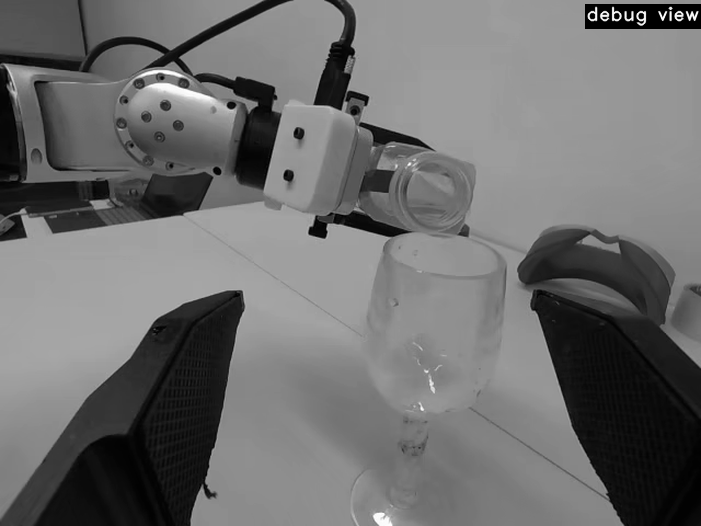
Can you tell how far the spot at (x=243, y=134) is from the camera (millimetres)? 231 mm
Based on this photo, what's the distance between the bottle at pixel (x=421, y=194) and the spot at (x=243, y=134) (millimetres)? 103 mm
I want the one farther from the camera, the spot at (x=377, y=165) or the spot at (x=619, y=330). the spot at (x=377, y=165)
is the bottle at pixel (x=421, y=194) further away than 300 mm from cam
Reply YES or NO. NO
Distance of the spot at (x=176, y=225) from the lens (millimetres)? 683 mm
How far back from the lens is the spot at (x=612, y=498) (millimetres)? 74 mm
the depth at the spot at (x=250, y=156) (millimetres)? 233 mm
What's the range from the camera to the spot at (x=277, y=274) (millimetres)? 559 mm
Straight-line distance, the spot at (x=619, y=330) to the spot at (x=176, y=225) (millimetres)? 697 mm
